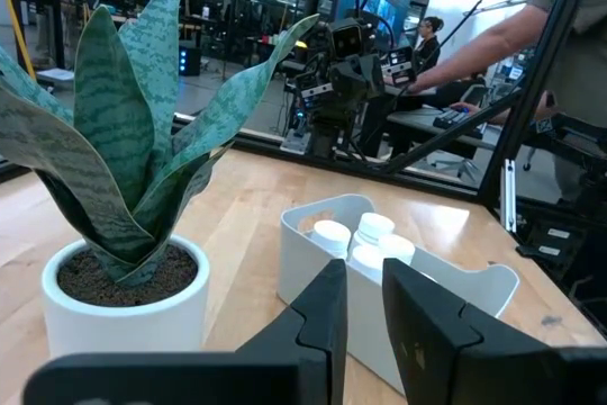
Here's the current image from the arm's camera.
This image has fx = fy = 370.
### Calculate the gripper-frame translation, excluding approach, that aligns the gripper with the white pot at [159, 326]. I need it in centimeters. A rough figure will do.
11 cm to the left; 8 cm down

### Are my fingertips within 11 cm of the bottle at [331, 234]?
no

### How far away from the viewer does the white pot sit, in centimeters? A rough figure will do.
21 cm

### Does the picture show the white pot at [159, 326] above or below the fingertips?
below

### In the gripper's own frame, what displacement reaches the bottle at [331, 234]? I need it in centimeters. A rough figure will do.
1 cm to the left; 9 cm down; 22 cm forward

